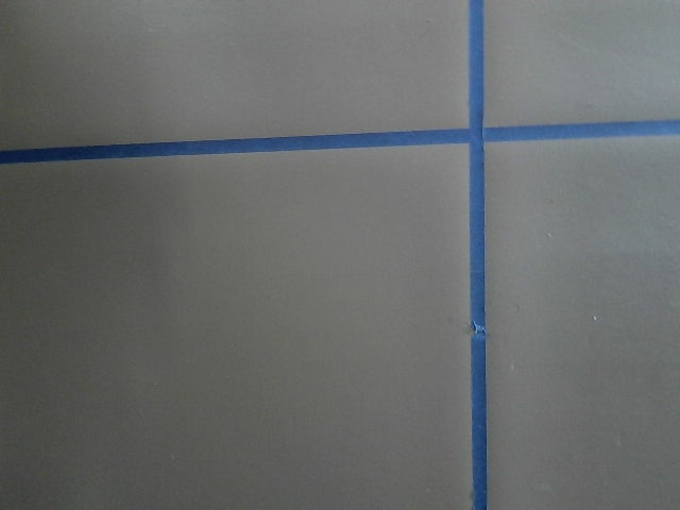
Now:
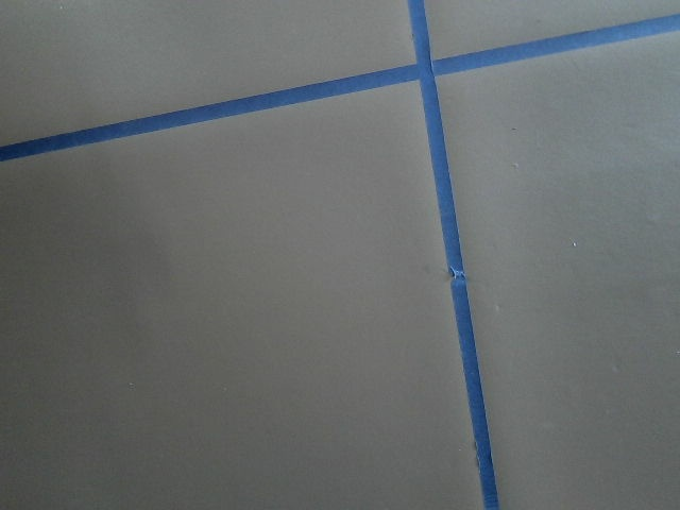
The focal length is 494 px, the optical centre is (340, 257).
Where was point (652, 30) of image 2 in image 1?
out of view
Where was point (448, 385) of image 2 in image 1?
[455, 433]
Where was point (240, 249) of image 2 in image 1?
[278, 274]
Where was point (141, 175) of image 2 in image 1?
[197, 193]
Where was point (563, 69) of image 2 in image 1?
[606, 153]
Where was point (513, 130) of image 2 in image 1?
[551, 202]
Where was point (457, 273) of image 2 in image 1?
[478, 328]
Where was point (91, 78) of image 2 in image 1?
[166, 97]
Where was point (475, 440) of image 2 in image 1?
[473, 490]
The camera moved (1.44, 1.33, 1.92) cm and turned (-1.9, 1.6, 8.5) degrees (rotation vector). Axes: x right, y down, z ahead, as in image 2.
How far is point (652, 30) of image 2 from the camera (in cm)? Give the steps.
In image 1: out of view, so can't triangulate
Estimated depth ~ 30.2 cm
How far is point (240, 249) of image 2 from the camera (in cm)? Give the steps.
In image 1: (278, 274)
Lens distortion: small
With the camera's turn undone = (278, 274) rotated by (1.9, -1.6, -8.5) degrees = (266, 268)
Shift in x = 266 - 240 = 26 px
Pixels from centre = 266 - 340 = -74 px
Depth = (focal length * move right - pixels from centre * move ahead) / shift = (494 * 1.44 - (-74) * 1.92) / 26 = (711.36 - (-142.08)) / 26 = 853.44 / 26 = 32.8 cm
